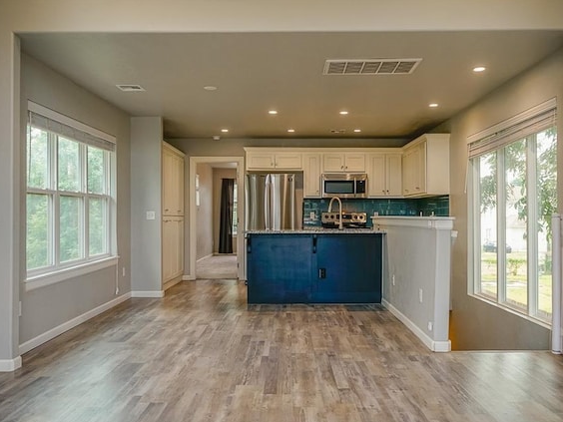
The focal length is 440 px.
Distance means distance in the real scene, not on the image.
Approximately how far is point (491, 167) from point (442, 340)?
233cm

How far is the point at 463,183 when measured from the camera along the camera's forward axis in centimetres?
558

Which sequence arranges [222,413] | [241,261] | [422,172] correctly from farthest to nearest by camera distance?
[241,261] → [422,172] → [222,413]

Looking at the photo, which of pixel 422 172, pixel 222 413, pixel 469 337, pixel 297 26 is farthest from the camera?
pixel 422 172

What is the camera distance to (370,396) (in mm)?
2682

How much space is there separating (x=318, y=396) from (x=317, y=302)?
2.80 metres

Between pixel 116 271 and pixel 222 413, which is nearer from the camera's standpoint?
pixel 222 413

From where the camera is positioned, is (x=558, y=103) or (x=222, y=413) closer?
(x=222, y=413)

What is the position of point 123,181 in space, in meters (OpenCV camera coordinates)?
(-2.08, -0.39, 5.87)

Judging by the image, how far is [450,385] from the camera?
2.84m

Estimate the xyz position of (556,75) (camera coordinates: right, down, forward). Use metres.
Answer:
(2.28, -1.12, 3.61)

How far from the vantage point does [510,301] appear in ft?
14.8

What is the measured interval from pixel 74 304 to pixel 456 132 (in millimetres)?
5044

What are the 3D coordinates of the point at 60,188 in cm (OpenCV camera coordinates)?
(-216, -22, 437)

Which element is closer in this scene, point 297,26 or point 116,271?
point 297,26

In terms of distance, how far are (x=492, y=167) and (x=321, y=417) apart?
3671mm

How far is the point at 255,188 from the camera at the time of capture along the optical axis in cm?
741

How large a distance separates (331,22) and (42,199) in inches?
117

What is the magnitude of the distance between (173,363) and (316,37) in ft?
8.77

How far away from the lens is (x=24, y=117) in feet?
12.2

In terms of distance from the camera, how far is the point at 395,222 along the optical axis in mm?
4867

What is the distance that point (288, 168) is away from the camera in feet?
23.9

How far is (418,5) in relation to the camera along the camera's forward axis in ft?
10.5
